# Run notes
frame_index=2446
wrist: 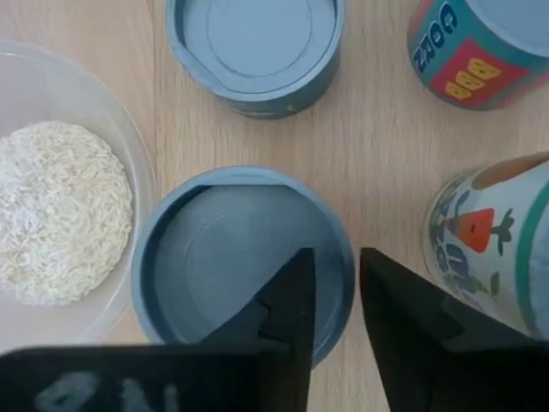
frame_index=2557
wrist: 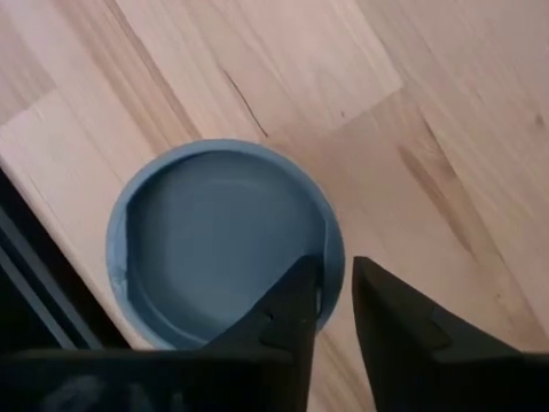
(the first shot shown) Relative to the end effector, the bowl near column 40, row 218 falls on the left.
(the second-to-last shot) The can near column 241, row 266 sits 3.0 centimeters from the gripper's fingertips.
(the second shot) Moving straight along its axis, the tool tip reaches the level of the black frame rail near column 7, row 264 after 7.2 centimeters.
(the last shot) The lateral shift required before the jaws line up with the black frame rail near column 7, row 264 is 16.4 centimeters left.
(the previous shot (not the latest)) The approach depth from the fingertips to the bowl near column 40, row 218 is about 9.1 centimeters.
